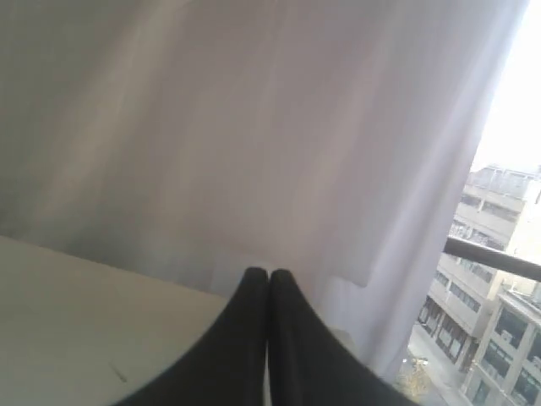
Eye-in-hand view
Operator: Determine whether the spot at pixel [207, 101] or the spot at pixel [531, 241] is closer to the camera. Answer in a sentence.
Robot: Between the spot at pixel [207, 101] and the spot at pixel [531, 241], the one closer to the camera is the spot at pixel [207, 101].
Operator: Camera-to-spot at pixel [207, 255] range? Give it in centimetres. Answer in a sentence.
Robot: The spot at pixel [207, 255] has a depth from the camera of 73.8 cm.
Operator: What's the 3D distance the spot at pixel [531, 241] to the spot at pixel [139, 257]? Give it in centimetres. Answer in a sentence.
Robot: distance from the spot at pixel [531, 241] to the spot at pixel [139, 257] is roughly 106.4 cm
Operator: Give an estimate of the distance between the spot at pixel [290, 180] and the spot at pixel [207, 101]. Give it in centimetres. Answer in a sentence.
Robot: The distance of the spot at pixel [290, 180] from the spot at pixel [207, 101] is about 19.4 cm.
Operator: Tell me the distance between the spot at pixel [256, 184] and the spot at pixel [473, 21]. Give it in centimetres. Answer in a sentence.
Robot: The vector from the spot at pixel [256, 184] to the spot at pixel [473, 21] has a length of 44.7 cm.
